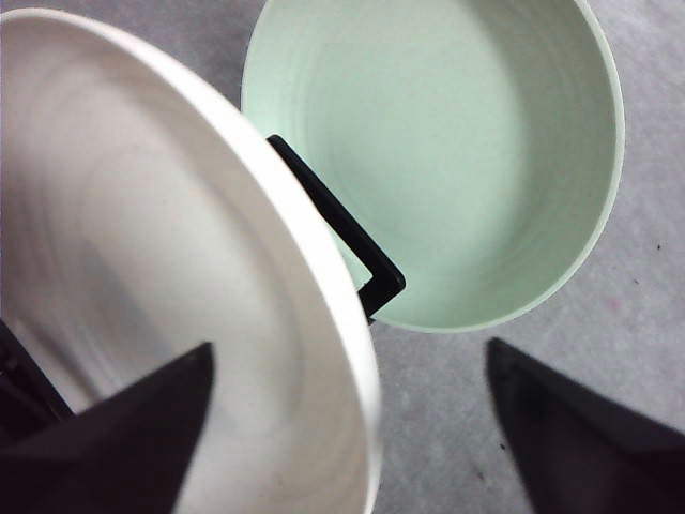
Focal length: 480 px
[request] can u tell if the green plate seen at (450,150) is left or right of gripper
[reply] right
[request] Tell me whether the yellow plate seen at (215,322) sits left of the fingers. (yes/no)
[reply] yes
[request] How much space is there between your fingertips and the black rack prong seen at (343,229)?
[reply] approximately 128 mm
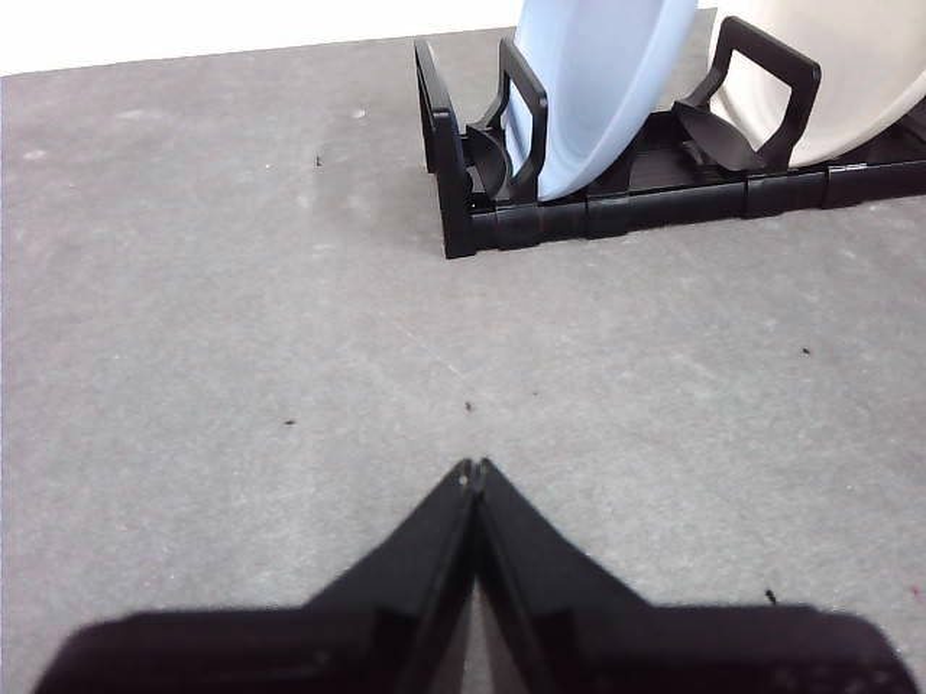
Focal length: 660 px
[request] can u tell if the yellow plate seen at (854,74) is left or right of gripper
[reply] right
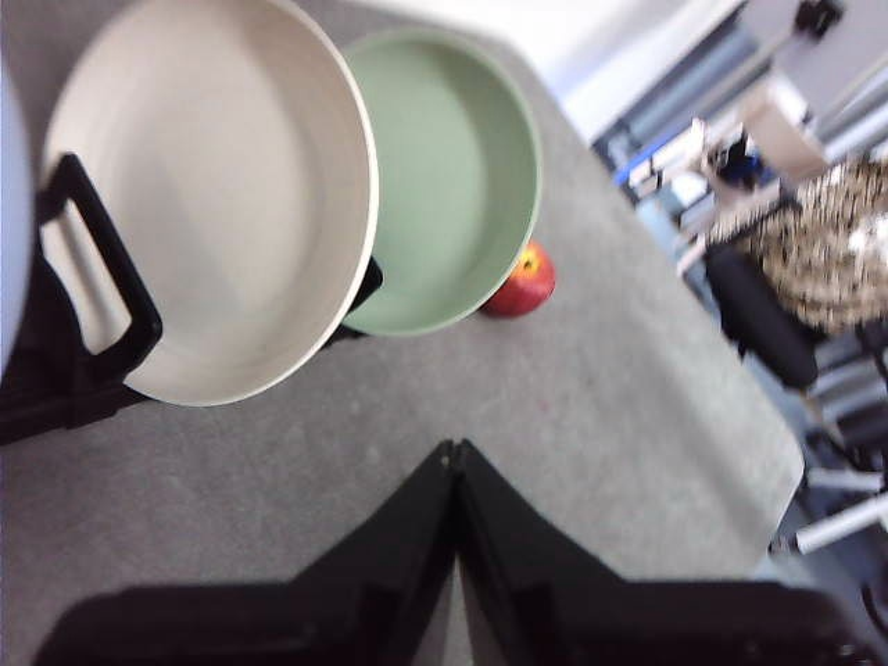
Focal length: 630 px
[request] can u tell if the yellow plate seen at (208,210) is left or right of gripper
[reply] left
